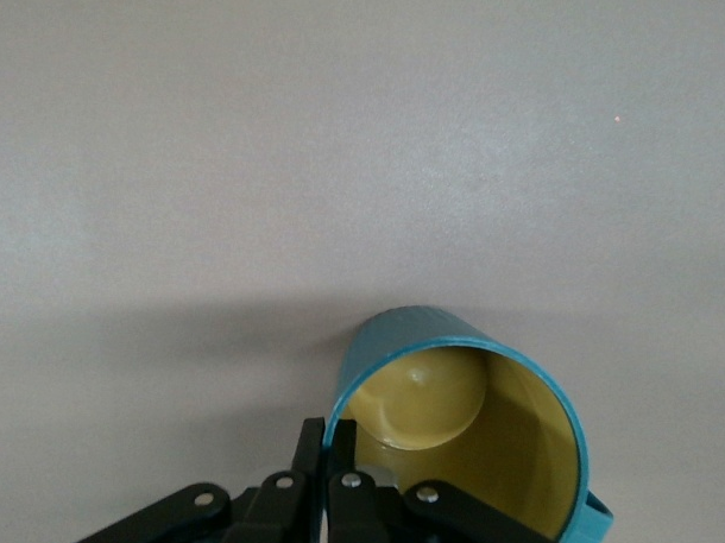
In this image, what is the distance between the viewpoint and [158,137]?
222 mm

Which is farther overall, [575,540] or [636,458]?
[636,458]

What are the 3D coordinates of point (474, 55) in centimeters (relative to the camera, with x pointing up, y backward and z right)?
(10.1, -21.5, 5.2)

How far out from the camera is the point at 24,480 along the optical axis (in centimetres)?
23.5

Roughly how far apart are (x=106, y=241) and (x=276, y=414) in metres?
0.120

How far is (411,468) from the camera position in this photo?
21.3cm

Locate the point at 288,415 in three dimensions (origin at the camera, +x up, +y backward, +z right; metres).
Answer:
(-0.072, -0.229, -0.037)

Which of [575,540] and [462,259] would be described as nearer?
[575,540]

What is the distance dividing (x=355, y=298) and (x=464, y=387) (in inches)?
2.70

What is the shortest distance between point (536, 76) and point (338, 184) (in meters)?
0.105

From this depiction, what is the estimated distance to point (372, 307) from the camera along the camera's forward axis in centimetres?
22.4

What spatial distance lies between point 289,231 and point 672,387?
202 mm

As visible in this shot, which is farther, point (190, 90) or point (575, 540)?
point (190, 90)

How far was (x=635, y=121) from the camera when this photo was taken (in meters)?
0.215

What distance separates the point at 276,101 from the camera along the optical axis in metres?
0.219

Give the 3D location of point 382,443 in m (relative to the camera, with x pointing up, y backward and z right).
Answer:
(-0.084, -0.224, 0.010)

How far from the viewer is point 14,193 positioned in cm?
22.5

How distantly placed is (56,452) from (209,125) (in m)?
0.185

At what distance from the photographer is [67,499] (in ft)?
0.772

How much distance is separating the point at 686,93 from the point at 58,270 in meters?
0.314

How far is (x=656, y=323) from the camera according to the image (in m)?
0.221
